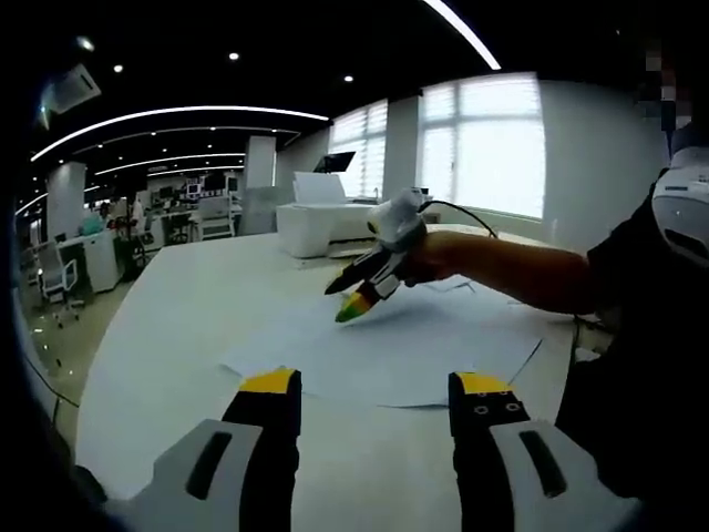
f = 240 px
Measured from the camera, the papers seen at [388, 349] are 27.0cm away.
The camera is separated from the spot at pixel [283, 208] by 67.0cm.
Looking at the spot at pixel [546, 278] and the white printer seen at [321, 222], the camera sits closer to the spot at pixel [546, 278].
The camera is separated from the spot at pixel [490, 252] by 30.9cm.
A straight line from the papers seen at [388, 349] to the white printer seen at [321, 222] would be 42.0cm long.
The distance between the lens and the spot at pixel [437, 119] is 260.6cm.
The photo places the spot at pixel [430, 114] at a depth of 266.1cm.
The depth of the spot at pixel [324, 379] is 21.2cm.
